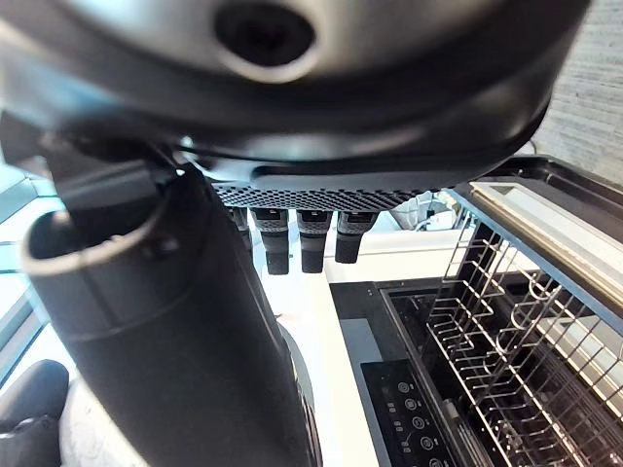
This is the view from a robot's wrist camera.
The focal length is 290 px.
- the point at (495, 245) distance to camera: 51.2 cm
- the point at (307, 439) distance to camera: 9.1 cm
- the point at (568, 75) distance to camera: 81.8 cm
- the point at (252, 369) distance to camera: 6.7 cm
